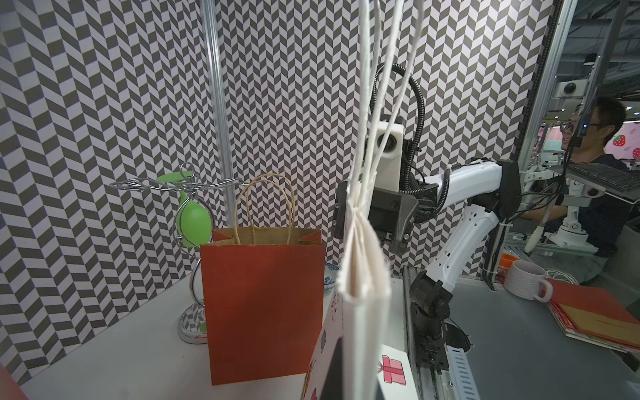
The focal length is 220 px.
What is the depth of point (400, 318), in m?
0.610
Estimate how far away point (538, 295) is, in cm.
68.2
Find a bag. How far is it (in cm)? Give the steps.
Position in the image: (263, 265)
Edge pixels: (202, 282), (323, 271)
Size in pixels = sqrt((323 - 202)^2 + (282 - 271)^2) = 121 px
Physical size ≈ 20.3 cm
Depth = focal length * physical size / size in pixels = 220 * 20.3 / 121 = 36.9 cm
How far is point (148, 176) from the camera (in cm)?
58.1
